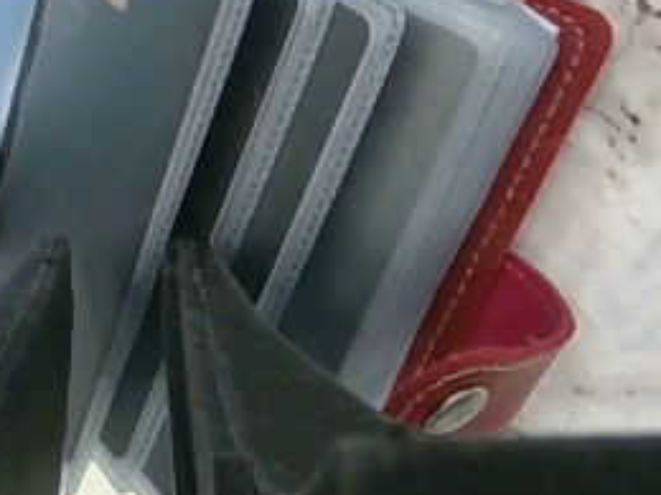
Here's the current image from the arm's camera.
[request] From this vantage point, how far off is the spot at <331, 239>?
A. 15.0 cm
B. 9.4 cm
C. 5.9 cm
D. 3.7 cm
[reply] A
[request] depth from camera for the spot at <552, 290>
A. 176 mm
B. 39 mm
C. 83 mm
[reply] A
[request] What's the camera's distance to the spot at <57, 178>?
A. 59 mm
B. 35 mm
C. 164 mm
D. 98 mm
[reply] C
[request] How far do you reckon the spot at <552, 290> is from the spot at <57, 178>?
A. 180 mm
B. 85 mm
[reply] B
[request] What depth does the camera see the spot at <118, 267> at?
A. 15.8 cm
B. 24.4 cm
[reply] A
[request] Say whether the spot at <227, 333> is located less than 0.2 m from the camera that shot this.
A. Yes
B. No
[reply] A
